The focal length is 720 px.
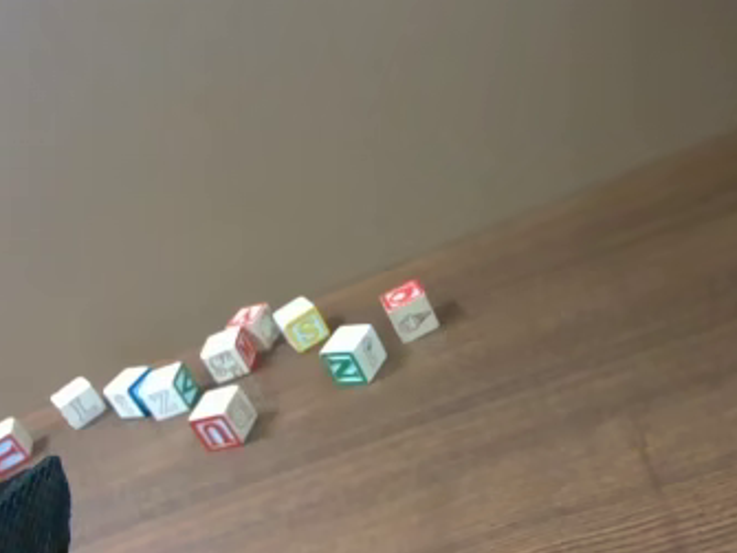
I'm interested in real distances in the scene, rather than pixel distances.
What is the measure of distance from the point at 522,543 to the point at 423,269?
307mm

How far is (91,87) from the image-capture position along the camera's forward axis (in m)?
0.58

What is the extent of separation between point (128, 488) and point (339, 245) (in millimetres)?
256

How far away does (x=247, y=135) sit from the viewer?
595mm

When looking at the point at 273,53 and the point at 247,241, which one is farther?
the point at 247,241

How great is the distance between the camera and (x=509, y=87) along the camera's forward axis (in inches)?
22.51

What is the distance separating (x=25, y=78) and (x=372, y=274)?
1.064 ft

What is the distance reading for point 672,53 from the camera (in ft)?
1.83

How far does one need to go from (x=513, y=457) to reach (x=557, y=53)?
34.2cm

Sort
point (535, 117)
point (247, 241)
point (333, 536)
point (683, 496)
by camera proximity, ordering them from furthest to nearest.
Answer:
point (247, 241), point (535, 117), point (333, 536), point (683, 496)

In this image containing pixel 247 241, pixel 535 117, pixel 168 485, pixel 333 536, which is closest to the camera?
pixel 333 536

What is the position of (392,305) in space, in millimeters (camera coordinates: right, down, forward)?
(18, 20, 505)

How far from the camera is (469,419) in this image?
408 mm

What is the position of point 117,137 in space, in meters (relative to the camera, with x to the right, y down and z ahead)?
(-0.206, -0.115, 0.598)

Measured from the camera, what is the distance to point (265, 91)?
0.58m

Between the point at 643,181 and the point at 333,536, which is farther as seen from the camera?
the point at 643,181

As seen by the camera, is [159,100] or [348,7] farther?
[159,100]

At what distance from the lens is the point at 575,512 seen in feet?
1.06

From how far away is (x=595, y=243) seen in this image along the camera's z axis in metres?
0.51

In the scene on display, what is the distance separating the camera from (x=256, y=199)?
2.032ft

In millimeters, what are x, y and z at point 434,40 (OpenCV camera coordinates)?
(53, -187, 557)

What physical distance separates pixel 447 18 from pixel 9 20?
13.37 inches

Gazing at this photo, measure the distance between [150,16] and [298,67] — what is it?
11.9 centimetres
